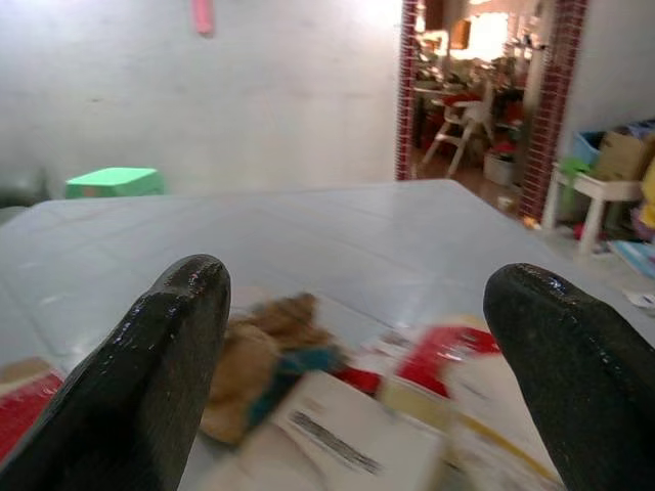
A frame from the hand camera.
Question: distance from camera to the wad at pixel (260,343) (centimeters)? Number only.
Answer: 29.1

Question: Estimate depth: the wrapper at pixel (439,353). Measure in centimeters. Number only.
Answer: 27.0

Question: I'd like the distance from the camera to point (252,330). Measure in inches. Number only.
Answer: 11.8

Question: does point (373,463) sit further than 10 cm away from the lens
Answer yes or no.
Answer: yes

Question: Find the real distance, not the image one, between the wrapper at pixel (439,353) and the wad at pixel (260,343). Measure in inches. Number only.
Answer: 4.8

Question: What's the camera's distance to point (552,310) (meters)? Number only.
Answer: 0.079

